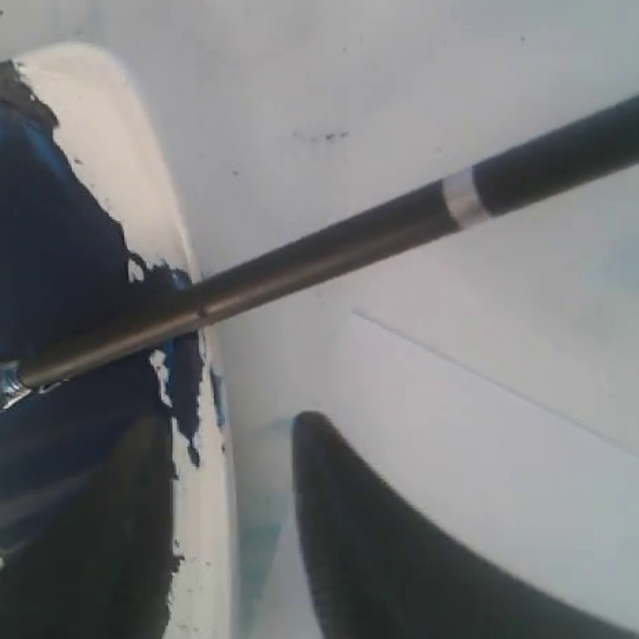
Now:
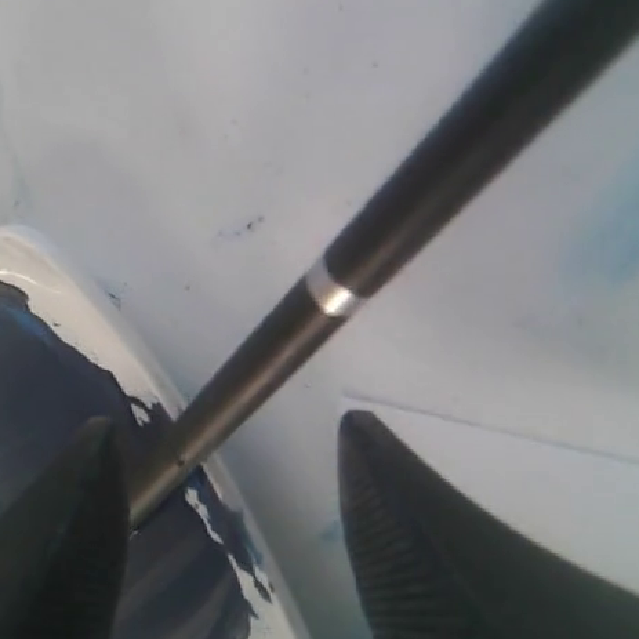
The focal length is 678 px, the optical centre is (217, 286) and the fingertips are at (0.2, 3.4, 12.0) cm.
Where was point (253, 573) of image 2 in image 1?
[191, 439]
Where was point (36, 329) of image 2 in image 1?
[51, 158]
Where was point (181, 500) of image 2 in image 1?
[143, 359]
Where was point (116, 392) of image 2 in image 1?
[117, 245]
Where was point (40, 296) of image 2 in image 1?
[75, 127]
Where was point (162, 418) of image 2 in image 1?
[162, 283]
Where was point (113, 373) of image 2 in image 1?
[123, 226]
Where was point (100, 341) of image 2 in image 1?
[123, 192]
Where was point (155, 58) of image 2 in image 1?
out of view
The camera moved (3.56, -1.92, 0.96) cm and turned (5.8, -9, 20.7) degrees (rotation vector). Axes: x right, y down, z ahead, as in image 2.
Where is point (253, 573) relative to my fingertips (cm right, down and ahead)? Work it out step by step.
In image 1: (191, 439)
Lens distortion: small
With the camera's turn undone = (191, 439) rotated by (-5.8, 9, -20.7) degrees = (367, 494)
Disparity in x = 367 − 253 = 114 px
Pixels from centre = 367 − 217 = 150 px
Depth = (focal length × move right − pixels from centre × move ahead) ÷ disparity = (678 × 3.56 − 150 × 0.96) ÷ 114 = (2413.68 − 144) ÷ 114 = 2269.68 ÷ 114 = 19.9 cm
Right of the camera = (x − centre x) × depth ÷ focal length = (253 − 217) × 19.9 ÷ 678 = 1.1 cm
Down from the camera = (y − centre y) × depth ÷ focal length = (573 − 286) × 19.9 ÷ 678 = 8.4 cm
From the fingertips = (right, down, depth) − fingertips = (1.1, 8.4, 19.9) − (0.2, 3.4, 12.0) = (0.9, 5.0, 7.9) cm
Would the fingertips close on that exact spot? no
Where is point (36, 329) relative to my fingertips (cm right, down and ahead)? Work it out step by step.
In image 1: (51, 158)
Lens distortion: small
With the camera's turn undone = (51, 158) rotated by (-5.8, 9, -20.7) degrees = (139, 275)
Disparity in x = 139 − 36 = 103 px
Pixels from centre = 139 − 217 = -78 px
Depth = (focal length × move right − pixels from centre × move ahead) ÷ disparity = (678 × 3.56 − (-78) × 0.96) ÷ 103 = (2413.68 − (-74.88)) ÷ 103 = 2488.56 ÷ 103 = 24.2 cm
Right of the camera = (x − centre x) × depth ÷ focal length = (36 − 217) × 24.2 ÷ 678 = -6.5 cm
Down from the camera = (y − centre y) × depth ÷ focal length = (329 − 286) × 24.2 ÷ 678 = 1.5 cm
From the fingertips = (right, down, depth) − fingertips = (-6.5, 1.5, 24.2) − (0.2, 3.4, 12.0) = (-6.7, -1.9, 12.2) cm
Would the fingertips close on that exact spot? no
